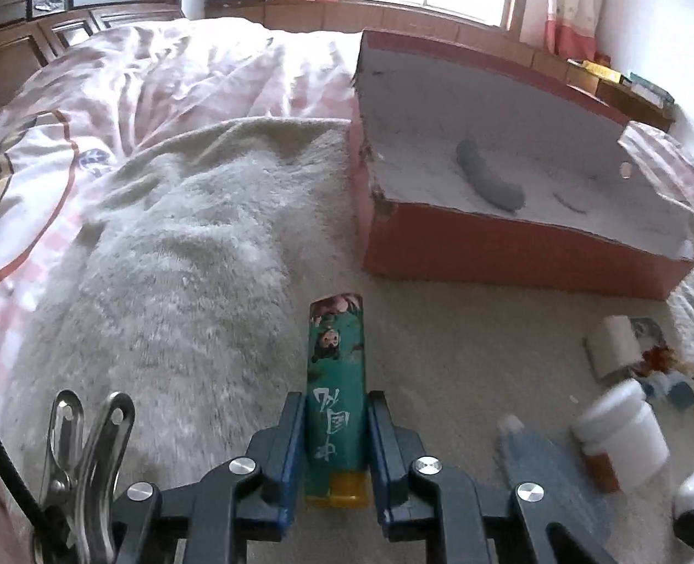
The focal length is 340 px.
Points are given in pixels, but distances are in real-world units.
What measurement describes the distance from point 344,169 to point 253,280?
0.379 ft

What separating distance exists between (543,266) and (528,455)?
0.327 feet

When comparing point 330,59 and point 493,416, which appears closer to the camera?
point 493,416

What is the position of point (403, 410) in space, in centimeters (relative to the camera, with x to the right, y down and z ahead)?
(2.4, 5.3, 13.1)

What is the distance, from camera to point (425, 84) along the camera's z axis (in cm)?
23.5

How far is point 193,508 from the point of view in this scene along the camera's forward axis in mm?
59

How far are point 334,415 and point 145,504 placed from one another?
0.218ft

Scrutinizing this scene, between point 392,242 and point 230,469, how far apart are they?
0.114 m

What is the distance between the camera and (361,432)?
10.3 centimetres

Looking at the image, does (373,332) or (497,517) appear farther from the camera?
(373,332)

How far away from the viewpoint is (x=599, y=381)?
0.480 feet

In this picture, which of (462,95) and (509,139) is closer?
(462,95)

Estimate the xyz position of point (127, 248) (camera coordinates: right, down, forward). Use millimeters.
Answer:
(-111, -20, 146)

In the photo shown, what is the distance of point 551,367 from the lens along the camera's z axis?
150mm

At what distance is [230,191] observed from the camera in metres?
0.195

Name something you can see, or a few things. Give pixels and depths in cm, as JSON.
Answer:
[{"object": "red box", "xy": [512, 254], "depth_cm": 15.5}, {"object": "green lighter", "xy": [336, 386], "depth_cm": 11.1}, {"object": "towel-covered bed", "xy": [183, 254], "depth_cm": 15.2}]

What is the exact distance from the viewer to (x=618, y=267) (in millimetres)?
158

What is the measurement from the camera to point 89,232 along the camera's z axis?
0.565ft
